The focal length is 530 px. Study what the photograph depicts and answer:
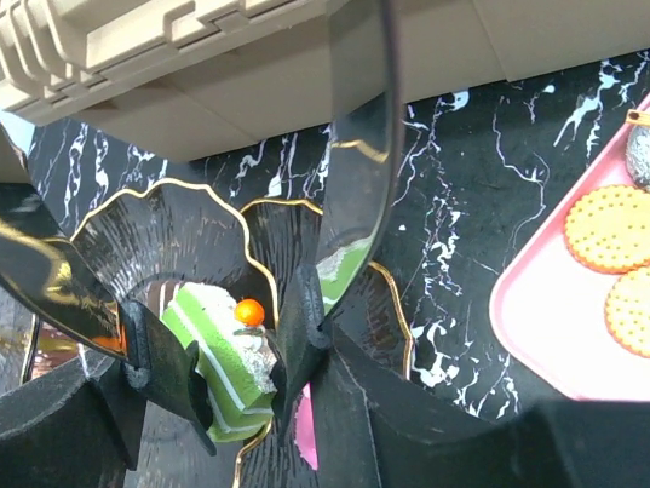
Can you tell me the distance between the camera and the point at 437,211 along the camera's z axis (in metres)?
0.373

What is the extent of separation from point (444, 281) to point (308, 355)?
0.837 ft

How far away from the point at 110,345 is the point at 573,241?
0.924ft

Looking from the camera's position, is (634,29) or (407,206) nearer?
(634,29)

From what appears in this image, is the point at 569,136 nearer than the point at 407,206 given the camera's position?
Yes

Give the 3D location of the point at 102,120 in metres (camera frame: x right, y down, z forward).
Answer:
(-0.172, -0.096, 0.391)

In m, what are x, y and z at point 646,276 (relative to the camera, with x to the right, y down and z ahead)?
(0.167, 0.018, 0.297)

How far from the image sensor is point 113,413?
0.099m

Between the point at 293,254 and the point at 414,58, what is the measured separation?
162 mm

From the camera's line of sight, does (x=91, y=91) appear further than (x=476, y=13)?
Yes

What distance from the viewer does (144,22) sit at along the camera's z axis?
277 mm

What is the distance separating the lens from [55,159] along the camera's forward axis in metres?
0.629

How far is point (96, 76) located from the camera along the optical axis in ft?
1.007

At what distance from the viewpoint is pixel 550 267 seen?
1.066ft

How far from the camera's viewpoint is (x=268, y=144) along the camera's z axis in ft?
1.514

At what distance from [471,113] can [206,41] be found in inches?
7.58

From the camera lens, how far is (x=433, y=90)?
375 mm
